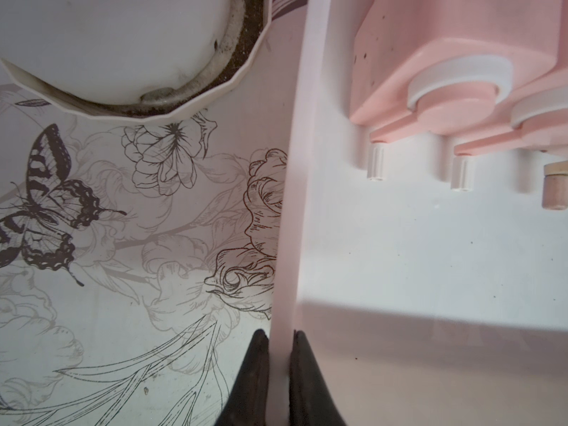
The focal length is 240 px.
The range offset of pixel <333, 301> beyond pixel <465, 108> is 6.3 cm.
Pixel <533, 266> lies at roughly 15.8 cm from the camera.
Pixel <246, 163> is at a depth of 14.9 cm.
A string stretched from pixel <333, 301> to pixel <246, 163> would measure 9.6 cm.
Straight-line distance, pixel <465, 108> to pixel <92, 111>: 17.9 cm.
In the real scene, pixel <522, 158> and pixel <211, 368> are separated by 22.6 cm, point to point.
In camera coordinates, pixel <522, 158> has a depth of 14.9 cm.
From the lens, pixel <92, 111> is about 13.2 cm away.
